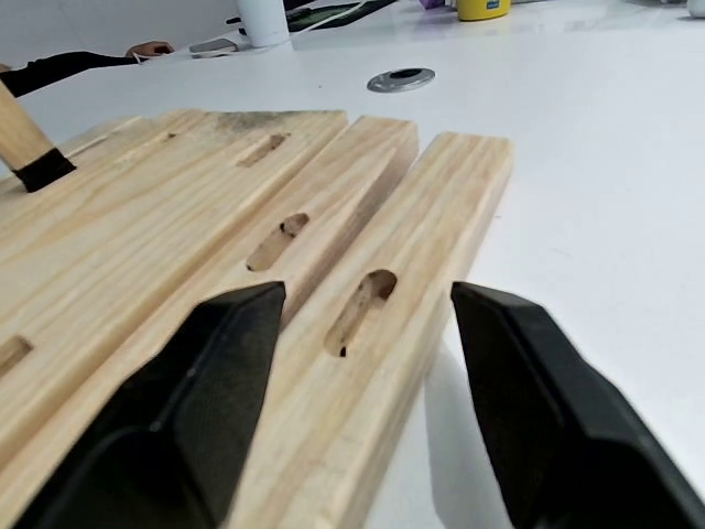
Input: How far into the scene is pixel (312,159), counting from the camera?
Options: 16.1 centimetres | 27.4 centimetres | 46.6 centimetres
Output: 16.1 centimetres
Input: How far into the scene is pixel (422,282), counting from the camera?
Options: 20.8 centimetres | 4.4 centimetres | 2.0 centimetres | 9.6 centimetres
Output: 9.6 centimetres
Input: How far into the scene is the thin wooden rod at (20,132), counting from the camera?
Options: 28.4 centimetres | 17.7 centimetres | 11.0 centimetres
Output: 17.7 centimetres
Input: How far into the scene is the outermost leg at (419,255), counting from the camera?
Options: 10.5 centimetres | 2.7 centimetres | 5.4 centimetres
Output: 10.5 centimetres
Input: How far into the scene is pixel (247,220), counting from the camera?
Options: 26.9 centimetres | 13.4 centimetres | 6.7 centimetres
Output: 13.4 centimetres
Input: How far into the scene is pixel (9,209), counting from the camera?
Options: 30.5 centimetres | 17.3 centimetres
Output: 17.3 centimetres
